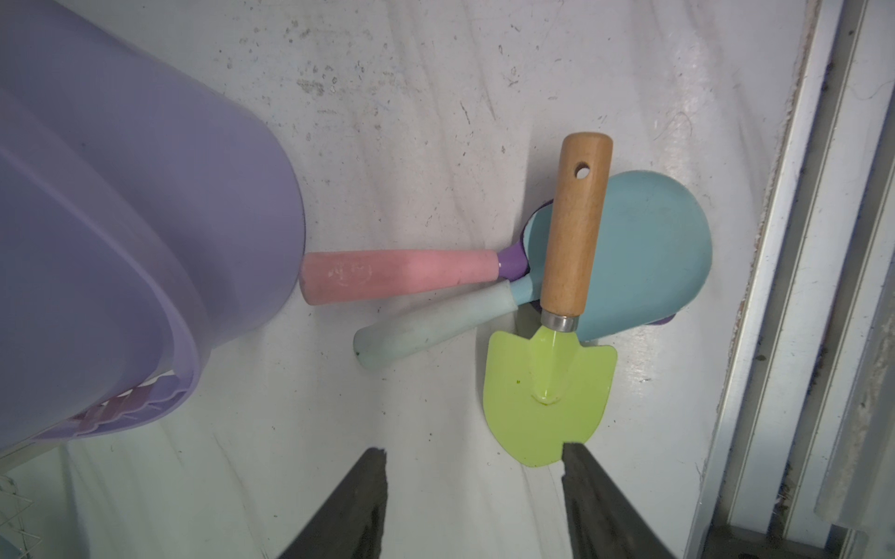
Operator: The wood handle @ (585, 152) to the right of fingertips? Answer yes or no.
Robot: yes
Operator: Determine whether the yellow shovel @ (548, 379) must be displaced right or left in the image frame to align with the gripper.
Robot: left
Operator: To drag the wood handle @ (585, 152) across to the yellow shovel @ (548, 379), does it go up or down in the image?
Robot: down
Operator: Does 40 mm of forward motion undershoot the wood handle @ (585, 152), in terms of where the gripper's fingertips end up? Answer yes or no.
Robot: yes
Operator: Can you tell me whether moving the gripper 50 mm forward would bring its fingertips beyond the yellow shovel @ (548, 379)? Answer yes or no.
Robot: no
